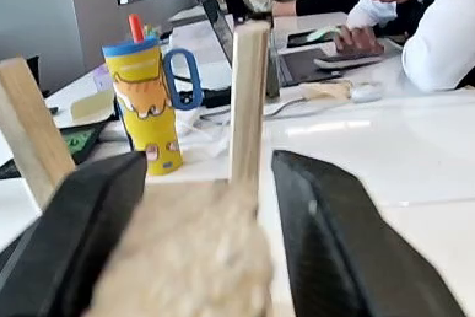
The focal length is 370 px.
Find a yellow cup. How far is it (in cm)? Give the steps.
Location: (145, 87)
Edges: (144, 41), (179, 167)
Apparent span = sqrt((179 - 144)^2 + (167 - 41)^2) = 131 px
Physical span: about 20.5 cm
Depth = focal length * physical span / apparent span = 370 * 20.5 / 131 = 57.9 cm
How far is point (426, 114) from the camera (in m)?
0.607
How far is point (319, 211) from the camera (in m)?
0.065
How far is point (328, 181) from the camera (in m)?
0.071
